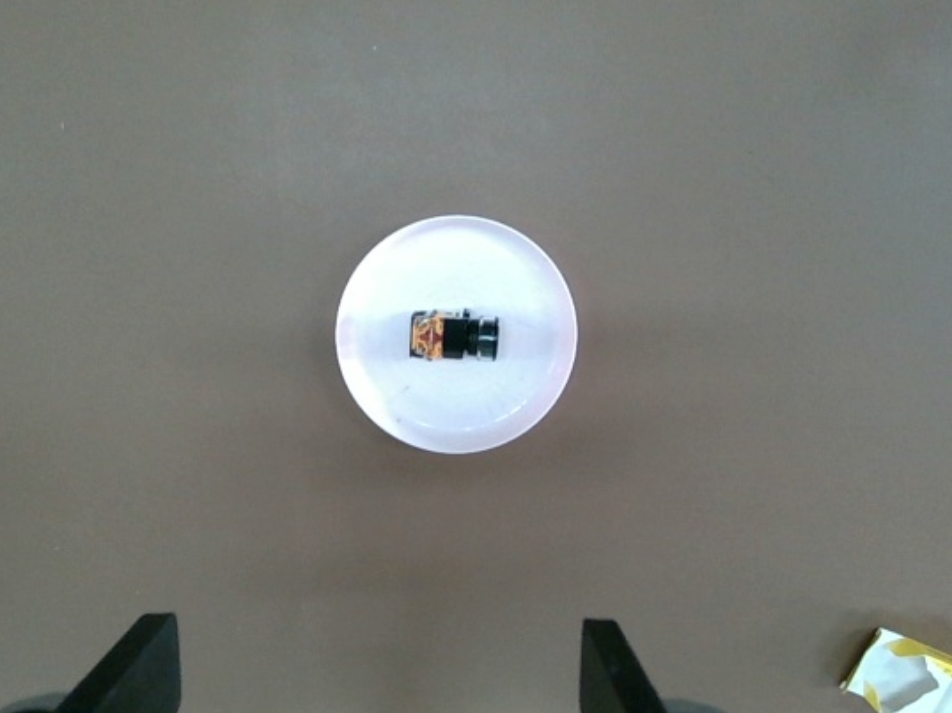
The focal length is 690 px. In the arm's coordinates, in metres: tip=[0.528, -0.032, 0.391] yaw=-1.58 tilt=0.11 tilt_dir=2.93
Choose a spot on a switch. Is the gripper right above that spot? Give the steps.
Switch: pixel (451, 337)
Where the gripper would land: (422, 359)
Error right in the picture ≈ 0.021 m
Error up in the picture ≈ 0.017 m
Picture right, in the arm's axes = (cos(yaw), sin(yaw)) = (cos(-1.58), sin(-1.58)) = (-0.009, -1.000)
Picture up, in the arm's axes = (-sin(yaw), cos(yaw)) = (1.000, -0.009)
Move = error right · picture right + error up · picture up = 0.021 · (-0.009, -1.000) + 0.017 · (1.000, -0.009) = (0.017, -0.021) m
Target = tip + move = (0.528, -0.032) + (0.017, -0.021) = (0.545, -0.053) m
Length of the move = √(0.017² + (-0.021)²) = 0.027 m
Lined up (within 0.02 m)? 0.027 ≥ 0.02, so no
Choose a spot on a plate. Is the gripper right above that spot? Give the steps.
Plate: pixel (392, 401)
Where the gripper would land: (422, 359)
Error right in the picture ≈ -0.026 m
Error up in the picture ≈ -0.039 m
Picture right, in the arm's axes = (cos(yaw), sin(yaw)) = (cos(-1.58), sin(-1.58)) = (-0.009, -1.000)
Picture up, in the arm's axes = (-sin(yaw), cos(yaw)) = (1.000, -0.009)
Move = error right · picture right + error up · picture up = -0.026 · (-0.009, -1.000) + (-0.039) · (1.000, -0.009) = (-0.039, 0.026) m
Target = tip + move = (0.528, -0.032) + (-0.039, 0.026) = (0.489, -0.006) m
Length of the move = √((-0.039)² + 0.026²) = 0.047 m
Lined up (within 0.02 m)? 0.047 ≥ 0.02, so no
